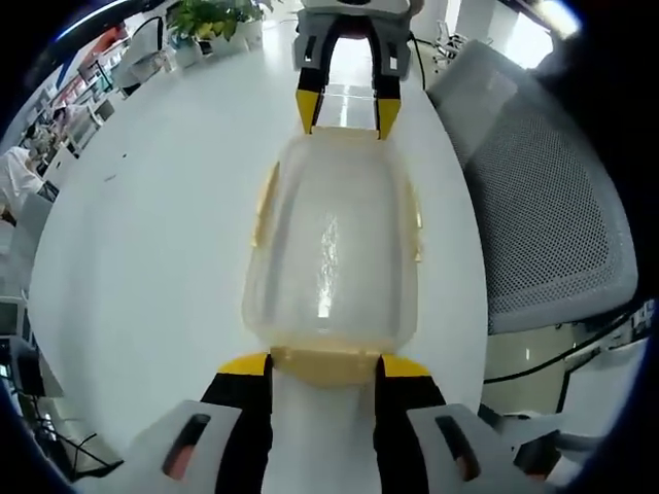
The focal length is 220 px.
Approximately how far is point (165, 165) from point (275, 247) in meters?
0.257

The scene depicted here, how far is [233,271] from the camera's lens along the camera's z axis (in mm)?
183

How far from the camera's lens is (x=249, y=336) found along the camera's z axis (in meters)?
0.162

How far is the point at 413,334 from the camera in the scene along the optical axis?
159 millimetres

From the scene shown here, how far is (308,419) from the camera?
137 mm

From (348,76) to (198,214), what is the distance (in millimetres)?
373

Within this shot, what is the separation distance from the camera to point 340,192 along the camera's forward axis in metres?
0.191

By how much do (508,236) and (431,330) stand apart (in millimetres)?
139

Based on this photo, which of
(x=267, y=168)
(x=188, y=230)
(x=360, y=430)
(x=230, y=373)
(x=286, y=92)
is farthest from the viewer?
(x=286, y=92)

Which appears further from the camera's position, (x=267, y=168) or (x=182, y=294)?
(x=267, y=168)

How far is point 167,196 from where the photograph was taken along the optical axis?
0.221 metres

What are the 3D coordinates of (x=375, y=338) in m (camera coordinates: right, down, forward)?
(0.033, 0.057, 0.139)

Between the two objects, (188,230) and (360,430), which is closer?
(360,430)

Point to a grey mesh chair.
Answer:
(535, 206)

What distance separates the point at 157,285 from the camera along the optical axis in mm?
179

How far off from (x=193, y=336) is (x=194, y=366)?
30 mm

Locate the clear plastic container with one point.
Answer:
(331, 252)

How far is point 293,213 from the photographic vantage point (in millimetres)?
185

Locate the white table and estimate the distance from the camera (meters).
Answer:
(154, 238), 0.199 meters

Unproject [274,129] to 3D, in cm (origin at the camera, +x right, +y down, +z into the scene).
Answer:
(-7.2, -16.8, 25.2)
